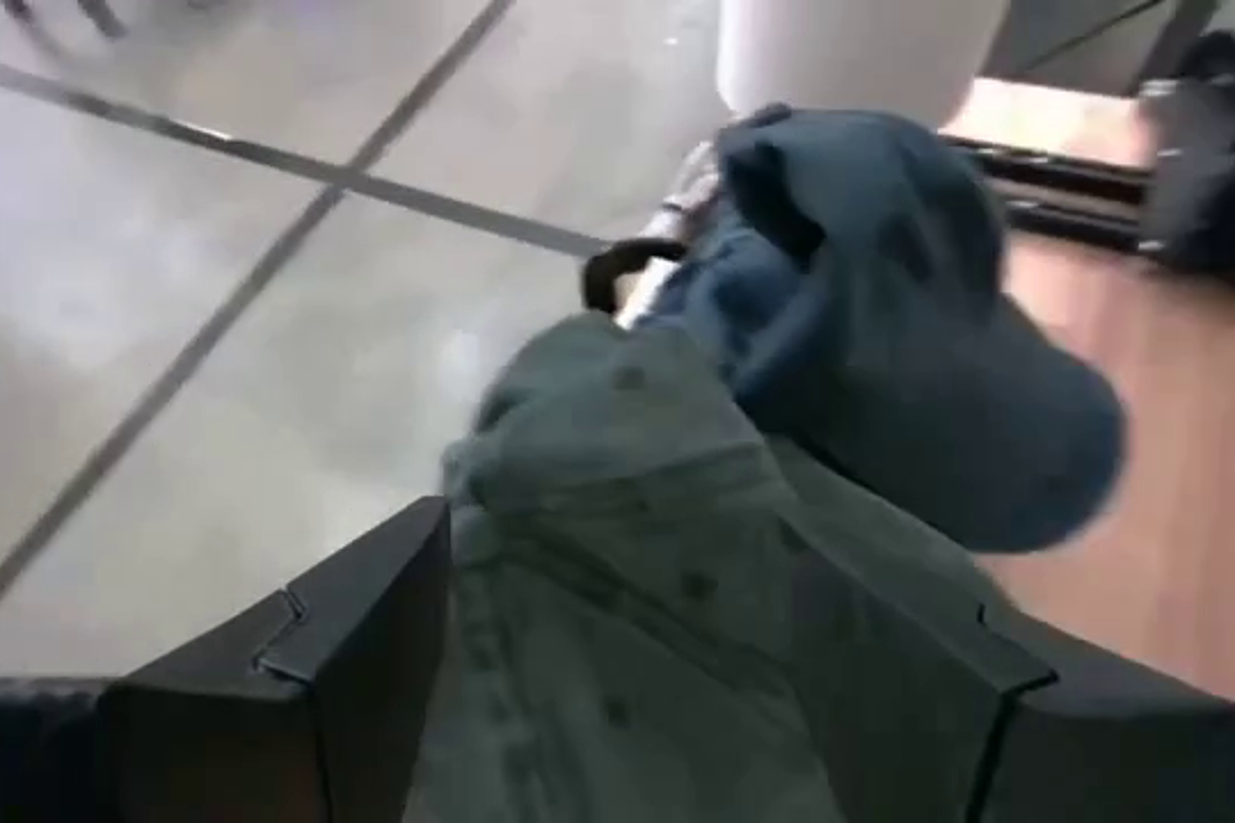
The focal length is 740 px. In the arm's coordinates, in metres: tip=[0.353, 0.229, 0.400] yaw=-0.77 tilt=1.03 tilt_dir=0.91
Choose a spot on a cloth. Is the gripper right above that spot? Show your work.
Cloth: pixel (888, 364)
Going straight down, the gripper lands at: (651, 737)
Offset right in the image ≈ 0.089 m
Offset up in the image ≈ 0.114 m
Image right, in the arm's axes = (cos(yaw), sin(yaw)) = (cos(-0.77), sin(-0.77)) = (0.718, -0.696)
Image up, in the arm's axes = (-sin(yaw), cos(yaw)) = (0.696, 0.718)
Move = offset right × image right + offset up × image up = 0.089 × (0.718, -0.696) + 0.114 × (0.696, 0.718) = (0.143, 0.020) m
Target = tip + move = (0.353, 0.229) + (0.143, 0.020) = (0.496, 0.249) m
Length of the move = √(0.143² + 0.020²) = 0.144 m
Lined up (within 0.02 m)? 0.144 ≥ 0.02, so no
